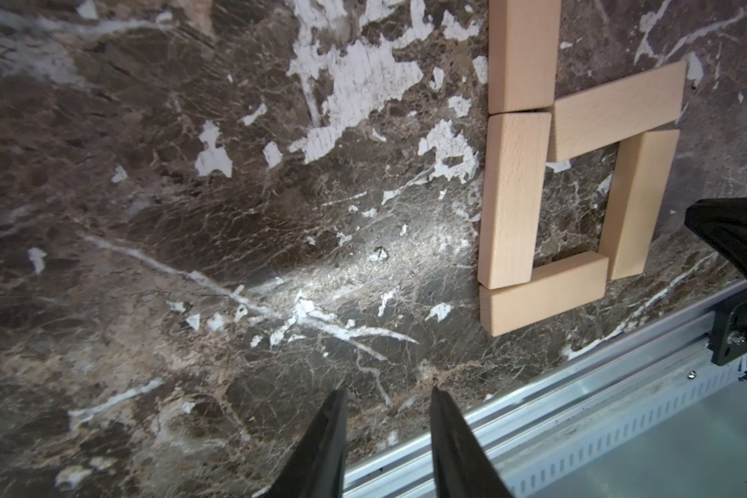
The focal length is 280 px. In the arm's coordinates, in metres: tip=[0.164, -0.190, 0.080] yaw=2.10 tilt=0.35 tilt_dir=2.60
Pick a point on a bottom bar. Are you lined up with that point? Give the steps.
Bottom bar: at (545, 297)
Going straight down, the gripper lands at: (353, 306)
Gap right in the picture: about 0.122 m
Gap up in the picture: about -0.007 m (measured in the arm's xy plane; from this camera angle, the point appears above the landing spot)
Picture right, in the arm's axes = (cos(yaw), sin(yaw)) = (cos(2.10), sin(2.10)) = (-0.505, 0.863)
Picture up, in the arm's axes = (-sin(yaw), cos(yaw)) = (-0.863, -0.505)
Move = gap right * picture right + gap up * picture up = 0.122 * (-0.505, 0.863) + (-0.007) * (-0.863, -0.505) = (-0.056, 0.109) m
Target = tip + move = (0.164, -0.190) + (-0.056, 0.109) = (0.108, -0.081) m
Distance to move = sqrt((-0.056)^2 + 0.109^2) = 0.123 m
Lined up (within 0.02 m)? 0.123 >= 0.02, so no
